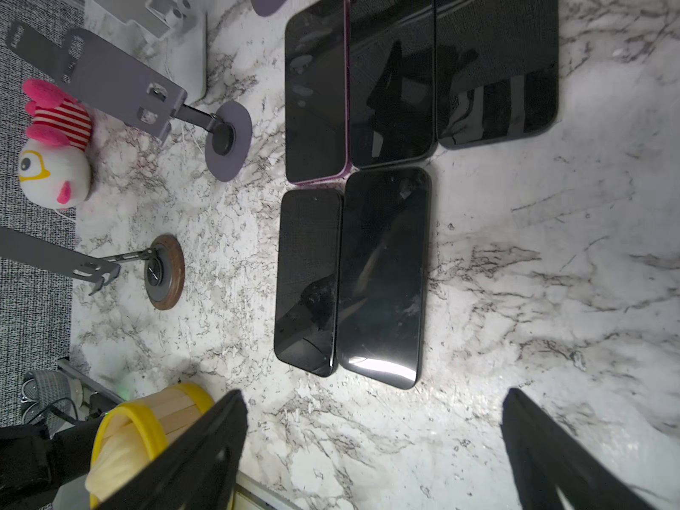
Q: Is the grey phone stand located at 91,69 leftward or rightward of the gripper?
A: left
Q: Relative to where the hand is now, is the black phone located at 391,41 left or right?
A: right
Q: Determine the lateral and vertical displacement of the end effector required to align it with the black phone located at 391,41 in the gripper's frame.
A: right by 1.7 centimeters, up by 11.9 centimeters
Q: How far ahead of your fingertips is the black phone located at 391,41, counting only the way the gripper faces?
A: 19.3 centimeters
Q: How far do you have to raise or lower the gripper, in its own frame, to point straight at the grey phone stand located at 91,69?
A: up by 10.3 centimeters
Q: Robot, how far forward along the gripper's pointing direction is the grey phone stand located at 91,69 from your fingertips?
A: 21.7 centimeters
